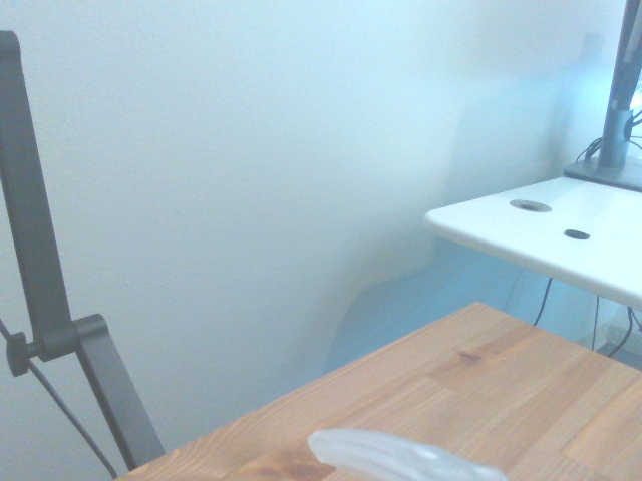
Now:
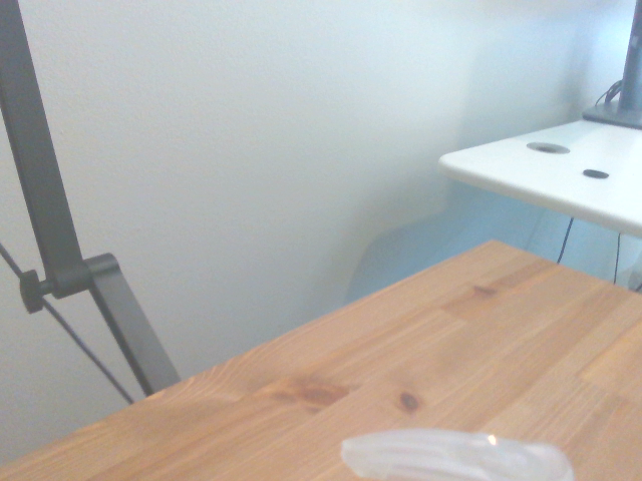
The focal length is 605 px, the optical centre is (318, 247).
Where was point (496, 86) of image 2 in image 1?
[480, 143]
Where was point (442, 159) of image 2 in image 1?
[428, 216]
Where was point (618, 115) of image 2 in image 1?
[597, 173]
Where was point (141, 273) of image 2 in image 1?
[126, 326]
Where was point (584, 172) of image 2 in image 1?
[565, 232]
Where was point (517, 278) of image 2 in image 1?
[501, 343]
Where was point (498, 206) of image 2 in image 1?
[481, 258]
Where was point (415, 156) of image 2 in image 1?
[401, 210]
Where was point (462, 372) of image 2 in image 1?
[449, 446]
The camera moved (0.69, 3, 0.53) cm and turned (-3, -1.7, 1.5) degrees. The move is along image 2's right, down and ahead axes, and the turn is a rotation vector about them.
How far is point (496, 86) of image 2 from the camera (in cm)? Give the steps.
Match in image 1: (480, 143)
Lens distortion: small
Corrected for the turn = (480, 143) rotated by (3, 1.7, -1.5) degrees = (498, 104)
Parallax in y = 104 - 86 = 18 px
Pixels from centre = 104 - 247 = -143 px
Depth = (focal length · move down - pixels from centre · move ahead) / parallax = (605 · 3 - (-143) · 0.53) / 18 = (1815 - (-75.79)) / 18 = 1890.79 / 18 = 105.0 cm
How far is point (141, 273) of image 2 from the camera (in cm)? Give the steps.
Match in image 1: (126, 326)
Lens distortion: small
Corrected for the turn = (126, 326) rotated by (3, 1.7, -1.5) degrees = (148, 298)
Parallax in y = 298 - 273 = 25 px
Pixels from centre = 298 - 247 = 51 px
Depth = (focal length · move down - pixels from centre · move ahead) / parallax = (605 · 3 - 51 · 0.53) / 25 = (1815 - 27.03) / 25 = 1787.97 / 25 = 71.5 cm
